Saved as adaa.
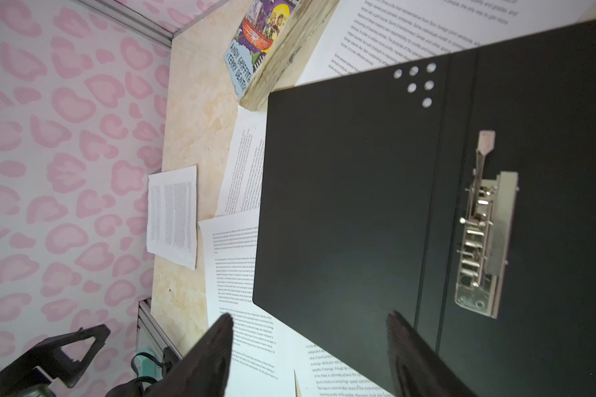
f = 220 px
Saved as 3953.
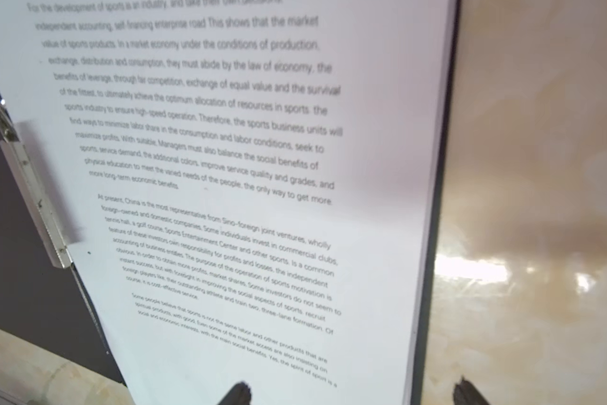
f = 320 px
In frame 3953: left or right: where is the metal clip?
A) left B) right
A
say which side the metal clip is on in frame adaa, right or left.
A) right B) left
A
